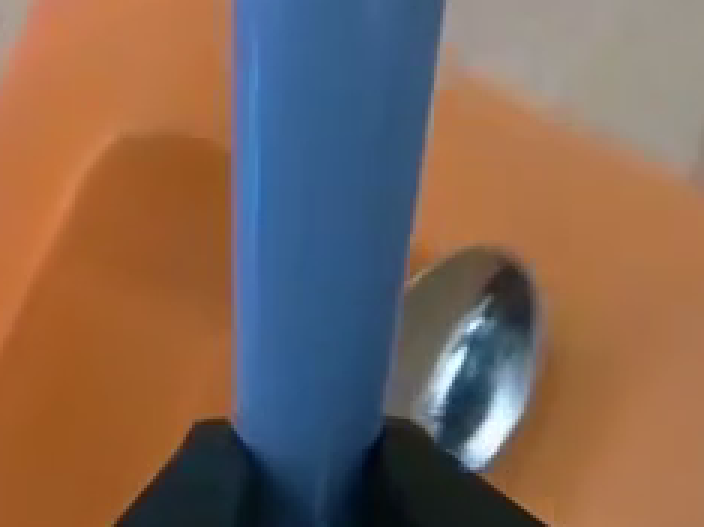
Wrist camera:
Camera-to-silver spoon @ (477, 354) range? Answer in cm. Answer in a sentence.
Measured from the camera, the silver spoon @ (477, 354) is 18.3 centimetres away.

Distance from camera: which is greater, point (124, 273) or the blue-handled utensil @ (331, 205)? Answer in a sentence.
Looking at point (124, 273) and the blue-handled utensil @ (331, 205), the one further back is point (124, 273).

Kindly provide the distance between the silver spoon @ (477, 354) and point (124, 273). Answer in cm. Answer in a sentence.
Measured in 3D, the distance from the silver spoon @ (477, 354) to point (124, 273) is 6.9 centimetres.

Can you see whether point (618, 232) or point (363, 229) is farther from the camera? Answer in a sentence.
Out of point (618, 232) and point (363, 229), the one further from the camera is point (618, 232).

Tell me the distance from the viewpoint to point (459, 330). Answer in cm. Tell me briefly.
Measured from the camera, point (459, 330) is 18.3 centimetres away.

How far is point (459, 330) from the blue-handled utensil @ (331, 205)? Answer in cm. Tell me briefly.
From point (459, 330) to the blue-handled utensil @ (331, 205) it is 10.6 centimetres.

